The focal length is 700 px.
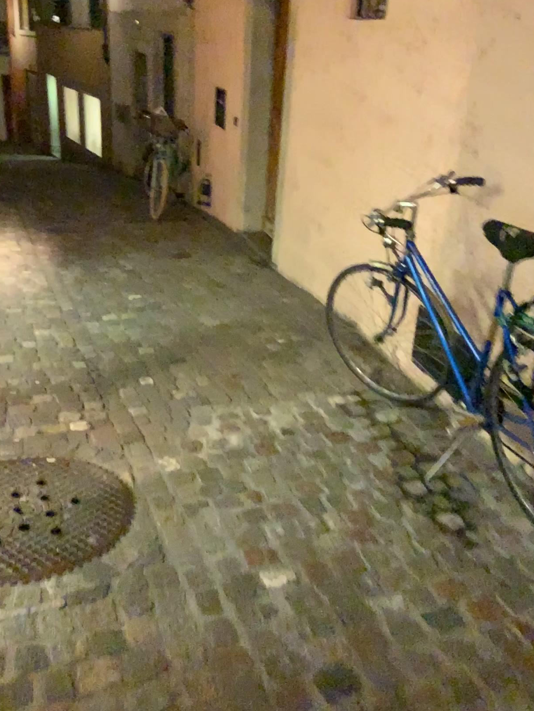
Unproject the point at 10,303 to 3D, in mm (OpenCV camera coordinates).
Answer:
(-1554, -314, 4213)

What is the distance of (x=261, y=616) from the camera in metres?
1.85

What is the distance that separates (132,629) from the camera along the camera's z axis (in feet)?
5.81

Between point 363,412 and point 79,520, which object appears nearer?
point 79,520

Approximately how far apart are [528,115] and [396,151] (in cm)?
108

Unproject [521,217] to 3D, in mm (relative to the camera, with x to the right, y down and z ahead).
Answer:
(909, -492, 2515)

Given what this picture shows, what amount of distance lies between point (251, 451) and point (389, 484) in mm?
539

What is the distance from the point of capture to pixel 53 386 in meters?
3.16

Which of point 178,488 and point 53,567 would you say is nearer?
point 53,567

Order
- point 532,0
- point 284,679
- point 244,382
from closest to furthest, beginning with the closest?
point 284,679, point 532,0, point 244,382

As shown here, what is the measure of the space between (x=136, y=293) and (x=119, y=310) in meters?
0.33

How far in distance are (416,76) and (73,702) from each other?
2877mm

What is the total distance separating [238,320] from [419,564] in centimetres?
228

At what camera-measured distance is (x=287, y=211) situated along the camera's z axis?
4906mm

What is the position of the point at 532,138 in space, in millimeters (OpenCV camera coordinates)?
(923, -756, 2447)

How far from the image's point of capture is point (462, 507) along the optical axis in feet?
7.83

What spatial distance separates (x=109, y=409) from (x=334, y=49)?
2642mm

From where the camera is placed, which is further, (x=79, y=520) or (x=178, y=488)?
(x=178, y=488)

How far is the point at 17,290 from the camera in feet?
14.6

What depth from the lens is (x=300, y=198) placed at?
4722 millimetres

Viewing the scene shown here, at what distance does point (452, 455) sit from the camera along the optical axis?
272cm

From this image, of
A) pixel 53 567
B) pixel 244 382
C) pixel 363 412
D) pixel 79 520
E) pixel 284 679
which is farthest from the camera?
pixel 244 382

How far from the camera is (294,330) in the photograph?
4022 millimetres
